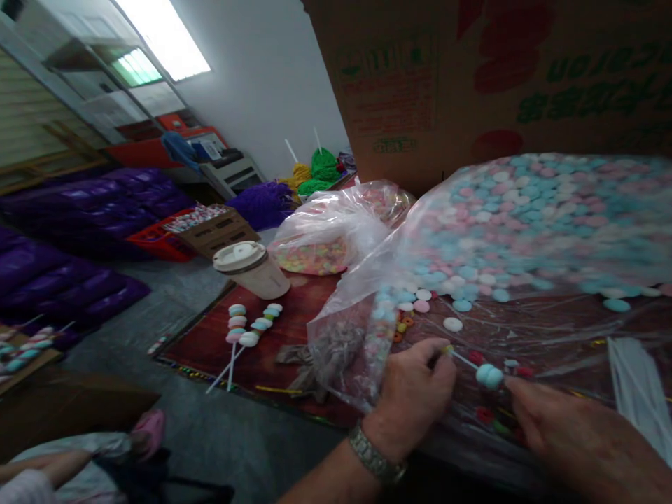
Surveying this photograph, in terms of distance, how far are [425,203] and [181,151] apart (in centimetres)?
222.2

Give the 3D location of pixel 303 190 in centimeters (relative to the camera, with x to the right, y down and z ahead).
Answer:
(-24.9, -64.6, 182.8)

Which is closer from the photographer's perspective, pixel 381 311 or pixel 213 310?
pixel 381 311

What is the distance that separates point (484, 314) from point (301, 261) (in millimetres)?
382

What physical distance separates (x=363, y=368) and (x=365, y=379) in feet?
0.056

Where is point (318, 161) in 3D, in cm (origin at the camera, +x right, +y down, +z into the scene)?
(-12.9, -96.6, 183.2)

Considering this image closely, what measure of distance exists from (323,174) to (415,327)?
69.48 inches

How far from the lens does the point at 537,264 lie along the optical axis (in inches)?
13.44

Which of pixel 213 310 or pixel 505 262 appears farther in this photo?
pixel 213 310

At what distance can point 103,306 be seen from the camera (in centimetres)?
147.7

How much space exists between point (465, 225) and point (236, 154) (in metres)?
2.540

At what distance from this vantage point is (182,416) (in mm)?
925

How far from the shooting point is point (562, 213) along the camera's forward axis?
1.127ft

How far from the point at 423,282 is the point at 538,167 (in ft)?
1.162

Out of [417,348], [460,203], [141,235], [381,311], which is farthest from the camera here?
[141,235]

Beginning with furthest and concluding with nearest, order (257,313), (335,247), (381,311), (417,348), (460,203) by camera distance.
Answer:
(335,247) > (257,313) > (460,203) > (381,311) > (417,348)

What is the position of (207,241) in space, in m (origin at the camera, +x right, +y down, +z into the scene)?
(-0.885, -0.100, 1.700)

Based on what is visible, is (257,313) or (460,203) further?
(257,313)

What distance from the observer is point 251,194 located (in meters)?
2.088

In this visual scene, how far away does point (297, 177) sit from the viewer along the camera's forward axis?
6.503ft

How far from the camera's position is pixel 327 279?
1.601 feet

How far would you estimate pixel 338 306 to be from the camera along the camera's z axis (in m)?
0.319

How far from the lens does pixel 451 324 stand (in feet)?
1.043
